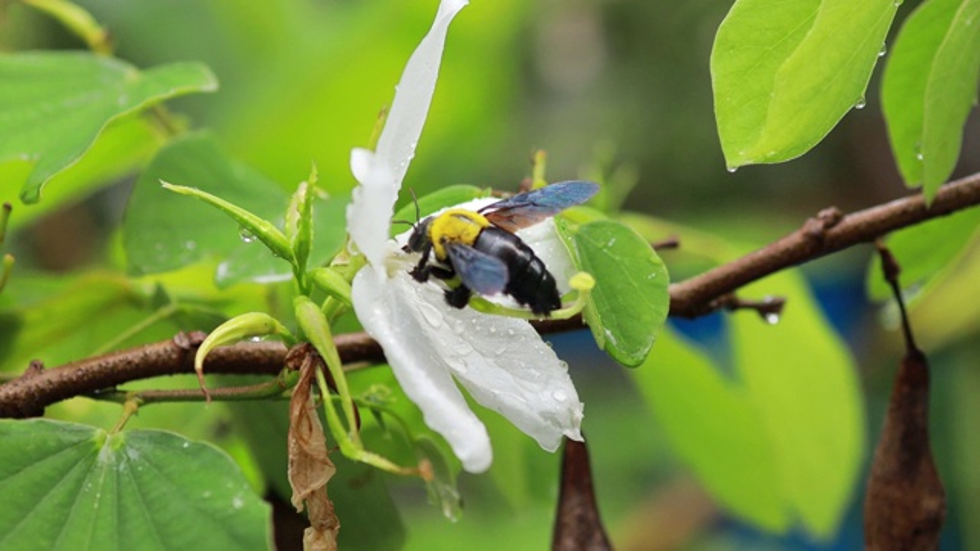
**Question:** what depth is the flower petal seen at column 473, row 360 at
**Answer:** From the viewpoint of this photo, the flower petal seen at column 473, row 360 is 24.6 cm away.

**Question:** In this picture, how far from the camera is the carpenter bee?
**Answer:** The camera is separated from the carpenter bee by 24.3 cm.

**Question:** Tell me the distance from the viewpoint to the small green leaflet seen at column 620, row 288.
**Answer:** The camera sees the small green leaflet seen at column 620, row 288 at a depth of 27.1 cm.

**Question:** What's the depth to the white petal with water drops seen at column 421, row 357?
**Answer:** The range from the camera to the white petal with water drops seen at column 421, row 357 is 23.7 cm.

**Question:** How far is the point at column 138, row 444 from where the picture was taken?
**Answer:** The camera's distance to the point at column 138, row 444 comes out to 26.6 cm.

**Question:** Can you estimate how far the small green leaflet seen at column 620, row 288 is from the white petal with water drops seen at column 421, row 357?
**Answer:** A straight line from the white petal with water drops seen at column 421, row 357 to the small green leaflet seen at column 620, row 288 would be 4.4 cm long.

